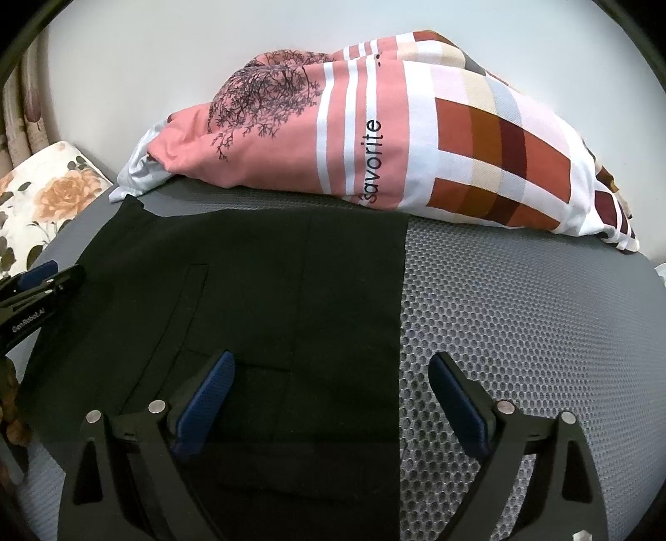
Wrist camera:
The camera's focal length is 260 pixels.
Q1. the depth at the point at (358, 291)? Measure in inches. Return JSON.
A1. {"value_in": 4.4}

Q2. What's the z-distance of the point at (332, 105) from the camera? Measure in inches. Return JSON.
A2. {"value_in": 7.1}

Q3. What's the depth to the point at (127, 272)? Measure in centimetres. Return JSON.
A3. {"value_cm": 14.7}

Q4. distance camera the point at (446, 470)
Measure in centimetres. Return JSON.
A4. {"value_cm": 9.2}

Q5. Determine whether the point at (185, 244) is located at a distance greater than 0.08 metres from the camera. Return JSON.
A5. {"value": true}

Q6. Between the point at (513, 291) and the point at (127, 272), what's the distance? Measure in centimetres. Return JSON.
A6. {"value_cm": 30.1}

